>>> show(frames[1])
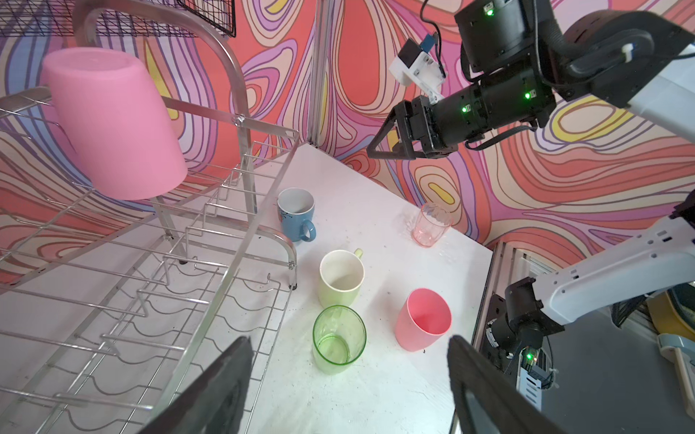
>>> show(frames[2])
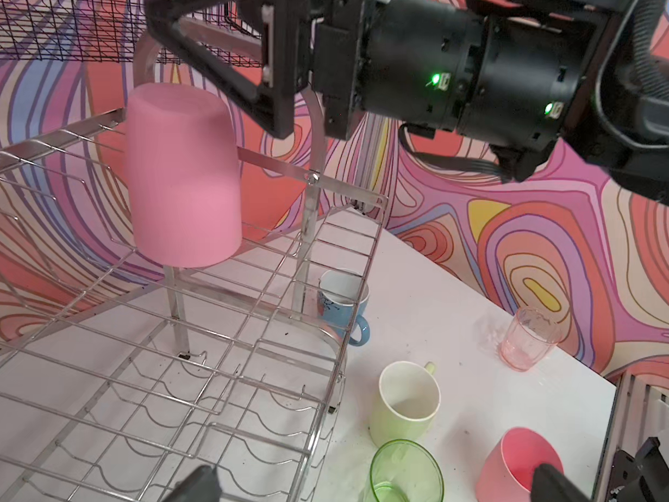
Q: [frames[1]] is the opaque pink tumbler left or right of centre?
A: Left
